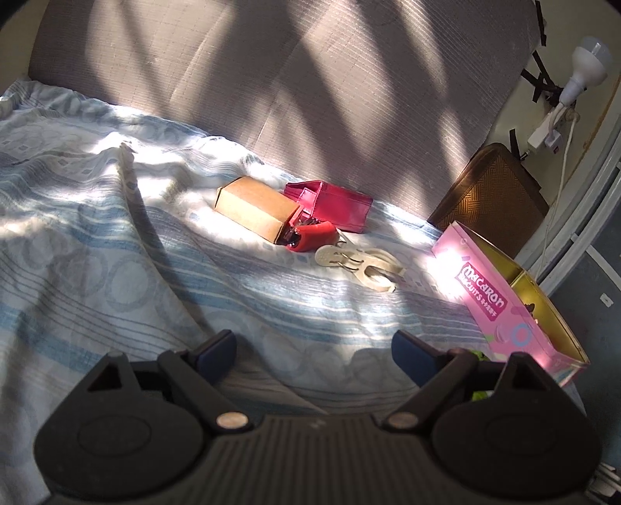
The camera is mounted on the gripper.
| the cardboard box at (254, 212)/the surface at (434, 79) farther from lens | the surface at (434, 79) |
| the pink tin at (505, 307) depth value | 12.7 inches |
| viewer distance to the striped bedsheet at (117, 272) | 5.3 inches |
